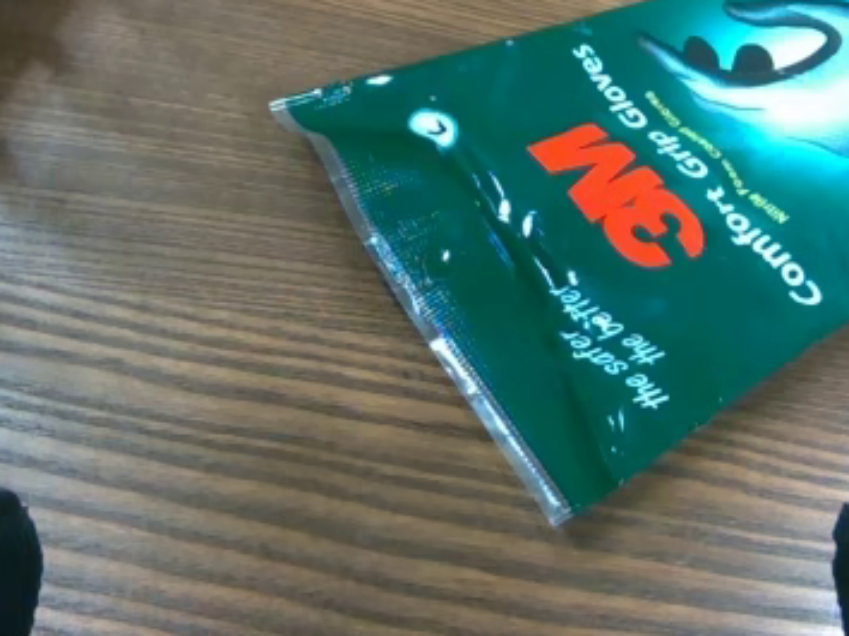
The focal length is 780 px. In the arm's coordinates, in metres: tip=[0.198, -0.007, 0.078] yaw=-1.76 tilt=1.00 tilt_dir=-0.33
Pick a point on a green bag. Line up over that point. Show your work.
Green bag: pixel (660, 181)
Going straight down, the gripper lands at: (346, 613)
Error right in the picture ≈ 0.084 m
Error up in the picture ≈ 0.120 m
Picture right, in the arm's axes = (cos(yaw), sin(yaw)) = (cos(-1.76), sin(-1.76)) = (-0.188, -0.982)
Picture up, in the arm's axes = (-sin(yaw), cos(yaw)) = (0.982, -0.188)
Move = error right · picture right + error up · picture up = 0.084 · (-0.188, -0.982) + 0.120 · (0.982, -0.188) = (0.102, -0.105) m
Goal = tip + move = (0.198, -0.007) + (0.102, -0.105) = (0.300, -0.112) m
Distance to move = √(0.102² + (-0.105)²) = 0.146 m
Already lined up (within 0.02 m)? 0.146 ≥ 0.02, so no
